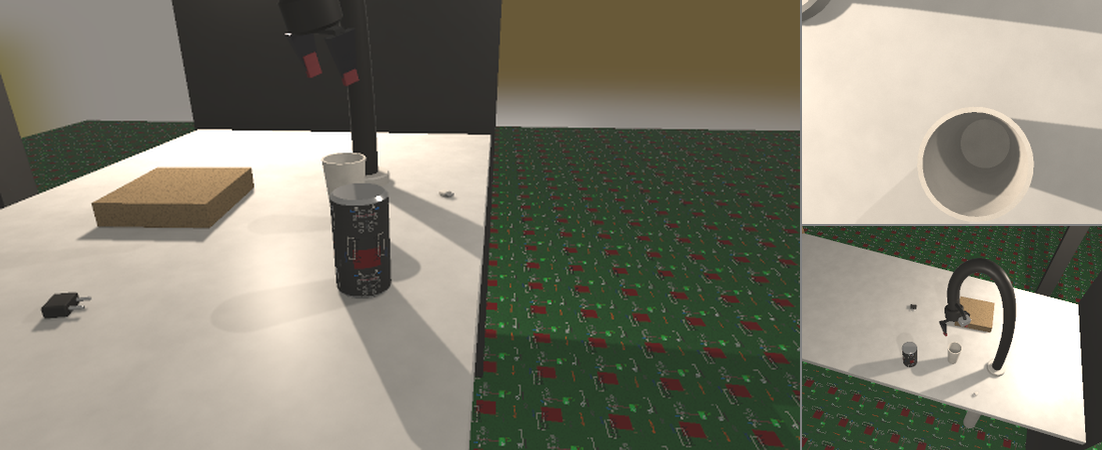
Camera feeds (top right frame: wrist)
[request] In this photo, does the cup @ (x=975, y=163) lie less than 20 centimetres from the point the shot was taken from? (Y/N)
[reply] N.
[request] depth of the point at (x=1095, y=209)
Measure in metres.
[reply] Around 0.324 metres.
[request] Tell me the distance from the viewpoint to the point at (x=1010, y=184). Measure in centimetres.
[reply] Around 25.8 centimetres.
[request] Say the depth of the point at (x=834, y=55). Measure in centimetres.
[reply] Around 34.8 centimetres.
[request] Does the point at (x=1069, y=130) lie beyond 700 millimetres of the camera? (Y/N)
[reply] N.
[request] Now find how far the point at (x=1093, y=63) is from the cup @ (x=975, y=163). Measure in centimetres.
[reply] Around 12.5 centimetres.
